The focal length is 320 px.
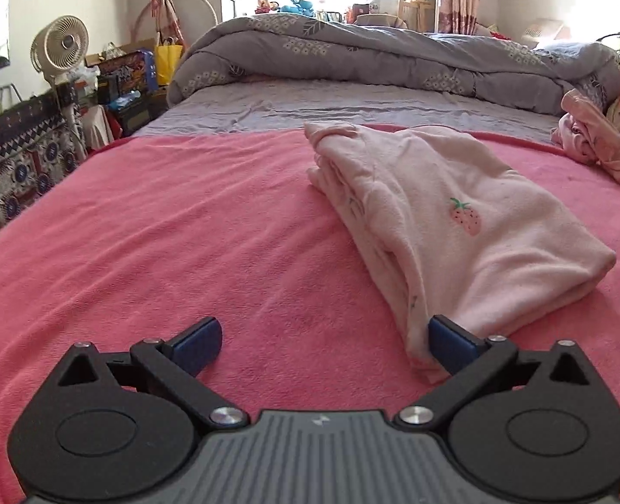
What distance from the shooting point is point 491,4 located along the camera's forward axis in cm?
168.9

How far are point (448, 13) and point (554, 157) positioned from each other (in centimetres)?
199.8

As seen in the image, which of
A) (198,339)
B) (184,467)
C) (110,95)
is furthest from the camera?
(110,95)

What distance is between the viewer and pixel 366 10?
1.949m

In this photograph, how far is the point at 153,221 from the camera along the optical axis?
0.840 feet

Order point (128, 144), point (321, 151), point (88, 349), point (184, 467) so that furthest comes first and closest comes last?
1. point (128, 144)
2. point (321, 151)
3. point (88, 349)
4. point (184, 467)

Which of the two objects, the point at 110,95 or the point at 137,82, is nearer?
the point at 110,95

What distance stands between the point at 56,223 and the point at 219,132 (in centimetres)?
32.4

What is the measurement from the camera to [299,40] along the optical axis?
853mm

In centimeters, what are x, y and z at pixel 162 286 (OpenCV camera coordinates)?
(-9.3, 2.2, 18.7)

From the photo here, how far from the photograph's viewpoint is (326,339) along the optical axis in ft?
0.513

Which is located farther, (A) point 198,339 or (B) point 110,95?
(B) point 110,95

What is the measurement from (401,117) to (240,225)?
48.1 centimetres

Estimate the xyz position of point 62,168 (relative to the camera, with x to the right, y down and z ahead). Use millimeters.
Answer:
(-1134, -366, 1111)

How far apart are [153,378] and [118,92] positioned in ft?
6.314

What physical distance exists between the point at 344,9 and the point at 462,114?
96.73 inches

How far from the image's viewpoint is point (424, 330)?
0.140m

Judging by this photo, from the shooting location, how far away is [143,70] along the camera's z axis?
1.556 meters

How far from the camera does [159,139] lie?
0.448 metres

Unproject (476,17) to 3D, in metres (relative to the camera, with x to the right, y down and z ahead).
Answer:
(1.194, -1.709, 1.647)

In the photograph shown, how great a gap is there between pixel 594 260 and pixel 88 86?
6.506 ft

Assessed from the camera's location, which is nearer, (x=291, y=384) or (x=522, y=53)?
(x=291, y=384)

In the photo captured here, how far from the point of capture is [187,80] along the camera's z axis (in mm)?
864
